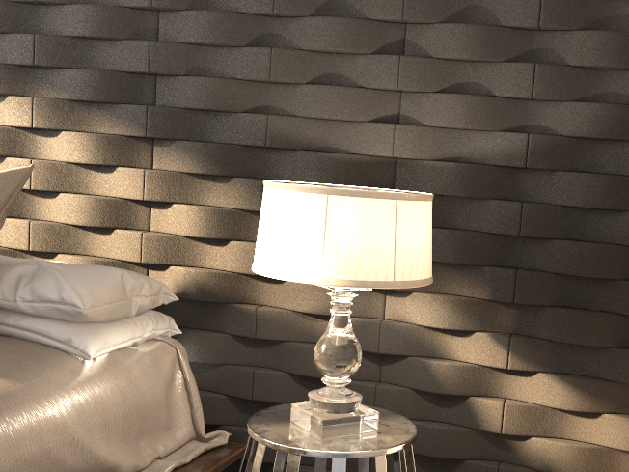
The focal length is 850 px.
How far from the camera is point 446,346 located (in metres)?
2.55

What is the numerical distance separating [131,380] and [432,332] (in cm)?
87

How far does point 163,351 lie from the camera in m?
2.63

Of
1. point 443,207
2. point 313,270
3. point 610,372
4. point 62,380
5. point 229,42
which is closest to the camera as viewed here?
point 313,270

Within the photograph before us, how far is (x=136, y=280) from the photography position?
8.71 feet

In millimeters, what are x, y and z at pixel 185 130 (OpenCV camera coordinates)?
(-396, -328, 2779)

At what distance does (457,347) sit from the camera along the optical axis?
99.7 inches

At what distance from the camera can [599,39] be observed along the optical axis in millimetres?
2317

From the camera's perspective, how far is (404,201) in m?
2.02

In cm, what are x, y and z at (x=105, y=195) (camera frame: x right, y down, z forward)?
(-66, -13, 289)

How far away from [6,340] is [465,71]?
1.48 m

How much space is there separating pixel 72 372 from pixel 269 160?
87 centimetres

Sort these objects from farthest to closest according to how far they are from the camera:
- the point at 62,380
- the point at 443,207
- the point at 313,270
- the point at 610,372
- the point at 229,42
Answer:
the point at 229,42 → the point at 443,207 → the point at 610,372 → the point at 62,380 → the point at 313,270

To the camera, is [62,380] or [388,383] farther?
[388,383]

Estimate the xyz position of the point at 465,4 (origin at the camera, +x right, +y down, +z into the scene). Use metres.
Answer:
(0.44, -0.68, 2.48)

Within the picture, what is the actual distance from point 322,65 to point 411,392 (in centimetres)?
103

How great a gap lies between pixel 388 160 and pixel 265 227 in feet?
2.04

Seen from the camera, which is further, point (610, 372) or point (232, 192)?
point (232, 192)

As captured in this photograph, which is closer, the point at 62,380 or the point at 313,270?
the point at 313,270

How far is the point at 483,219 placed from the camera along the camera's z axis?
247cm

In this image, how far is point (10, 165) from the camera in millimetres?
2982

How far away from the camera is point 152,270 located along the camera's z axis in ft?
9.40

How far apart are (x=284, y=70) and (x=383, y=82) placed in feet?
1.03
